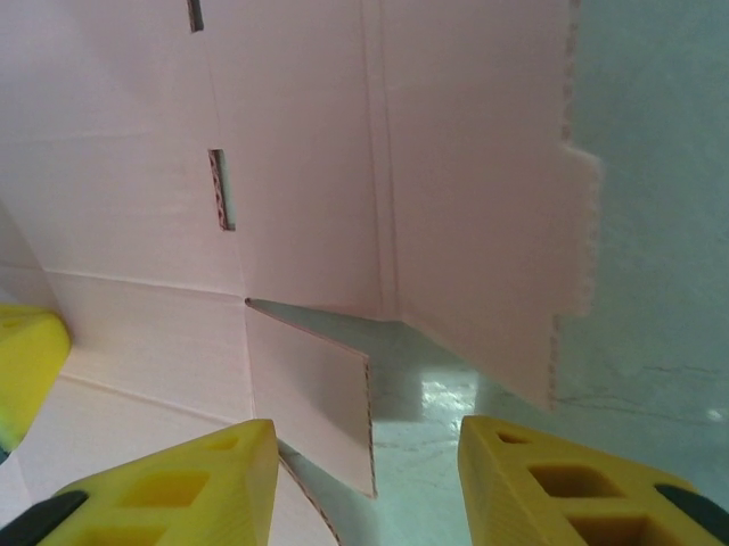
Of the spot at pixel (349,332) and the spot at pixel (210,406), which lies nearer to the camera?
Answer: spot at pixel (349,332)
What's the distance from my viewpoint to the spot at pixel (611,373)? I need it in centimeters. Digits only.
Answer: 8.5
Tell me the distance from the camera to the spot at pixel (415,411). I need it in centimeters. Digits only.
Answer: 10.6
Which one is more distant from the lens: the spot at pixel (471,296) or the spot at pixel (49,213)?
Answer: spot at pixel (49,213)
